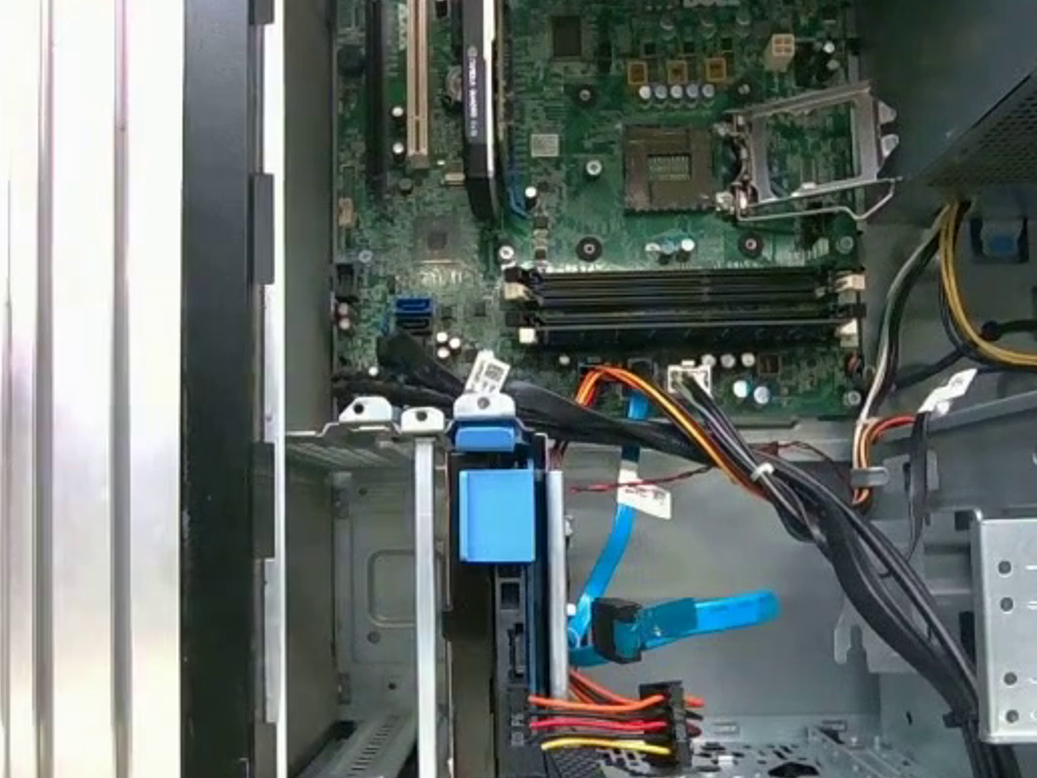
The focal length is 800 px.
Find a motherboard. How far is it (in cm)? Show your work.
Pixel: (542, 183)
Endpoints: (337, 205), (841, 205)
Apparent span = 841 − 337 = 504 px
Physical span ≈ 23.0 cm
Depth = focal length × physical span ÷ apparent span = 800 × 23.0 ÷ 504 = 36.5 cm
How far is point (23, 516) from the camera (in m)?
0.396
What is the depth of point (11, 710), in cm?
39.0
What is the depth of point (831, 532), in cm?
28.6
